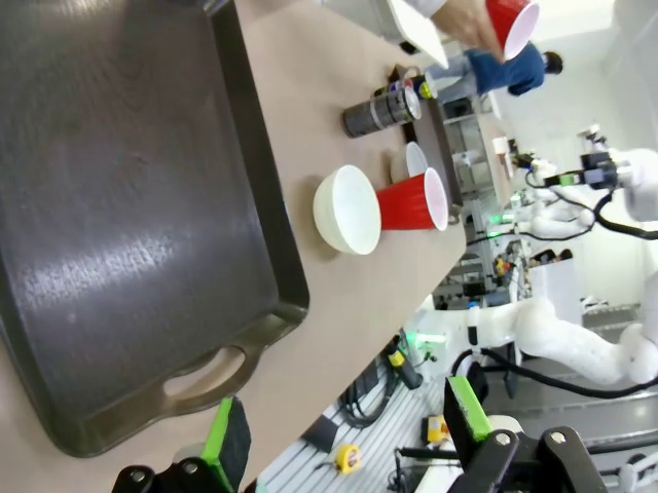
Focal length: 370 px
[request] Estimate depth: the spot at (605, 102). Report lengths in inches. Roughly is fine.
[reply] 119 inches.
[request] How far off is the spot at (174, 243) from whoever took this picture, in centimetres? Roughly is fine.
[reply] 30 centimetres.
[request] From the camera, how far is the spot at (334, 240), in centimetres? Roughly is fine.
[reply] 44 centimetres.
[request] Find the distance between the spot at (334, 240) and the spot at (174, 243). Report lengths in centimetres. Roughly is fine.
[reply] 20 centimetres.
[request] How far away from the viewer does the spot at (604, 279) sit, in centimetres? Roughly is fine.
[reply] 323 centimetres.
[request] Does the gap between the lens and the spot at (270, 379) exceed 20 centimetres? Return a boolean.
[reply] True
